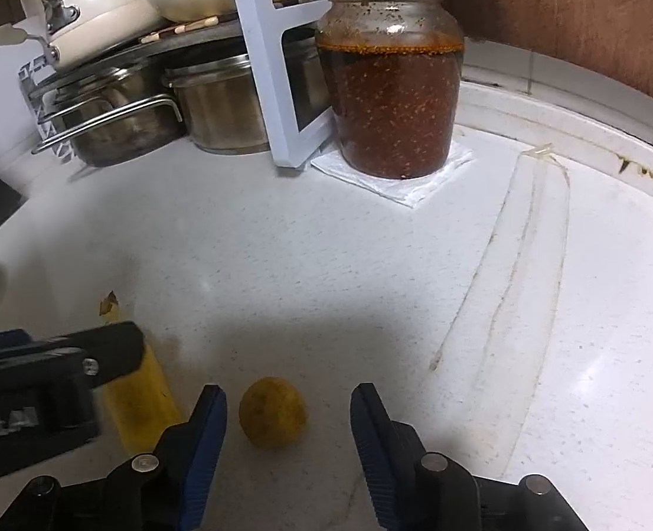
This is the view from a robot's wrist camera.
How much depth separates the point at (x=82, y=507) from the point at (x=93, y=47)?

22.2cm

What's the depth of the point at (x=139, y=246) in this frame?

23.9cm

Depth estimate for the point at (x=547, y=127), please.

27.8cm

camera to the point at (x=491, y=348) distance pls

15.6cm

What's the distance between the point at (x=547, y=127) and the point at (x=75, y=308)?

41.4cm

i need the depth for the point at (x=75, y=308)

20.1cm

